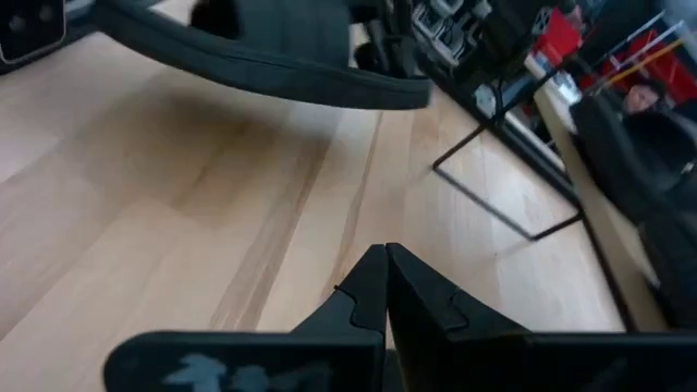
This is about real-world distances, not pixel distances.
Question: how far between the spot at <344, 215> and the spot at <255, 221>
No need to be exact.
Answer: Somewhere around 8 cm.

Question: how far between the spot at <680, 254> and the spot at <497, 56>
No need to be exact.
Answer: Somewhere around 46 cm.

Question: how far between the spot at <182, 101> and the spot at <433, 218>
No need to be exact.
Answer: Somewhere around 25 cm.

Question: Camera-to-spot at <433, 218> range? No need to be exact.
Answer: Depth: 36 cm.

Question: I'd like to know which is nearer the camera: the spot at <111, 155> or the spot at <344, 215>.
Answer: The spot at <111, 155> sits closer.

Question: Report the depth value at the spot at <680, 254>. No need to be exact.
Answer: About 14 cm from the camera.

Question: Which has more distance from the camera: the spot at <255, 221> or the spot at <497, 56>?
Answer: I think the spot at <497, 56>.

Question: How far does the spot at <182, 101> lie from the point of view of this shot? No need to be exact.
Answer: The depth is 25 cm.

